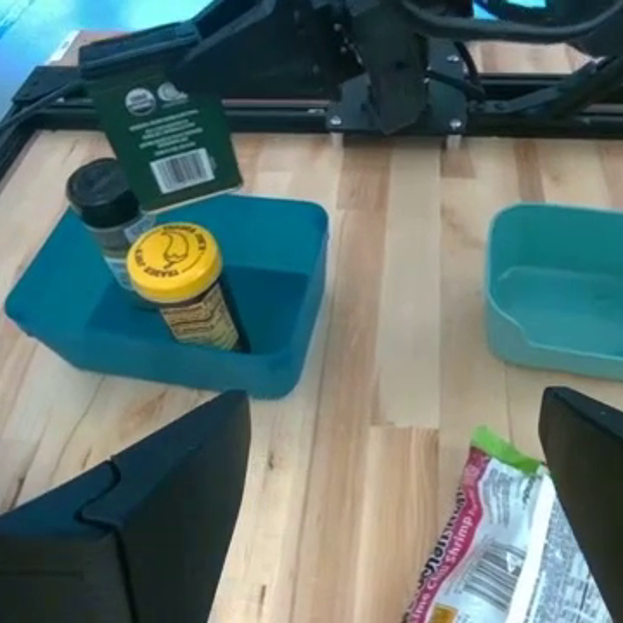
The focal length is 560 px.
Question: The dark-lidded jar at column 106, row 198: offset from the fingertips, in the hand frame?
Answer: 16.0 cm left, then 0.8 cm up, then 24.4 cm forward

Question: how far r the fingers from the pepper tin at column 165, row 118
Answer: about 22.6 cm

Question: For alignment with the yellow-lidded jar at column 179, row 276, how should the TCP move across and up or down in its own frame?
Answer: 10.1 cm left, then 2.4 cm down

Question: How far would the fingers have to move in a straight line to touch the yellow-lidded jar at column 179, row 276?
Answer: about 21.2 cm

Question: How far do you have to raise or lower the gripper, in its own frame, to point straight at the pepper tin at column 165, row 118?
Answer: 5.3 cm up

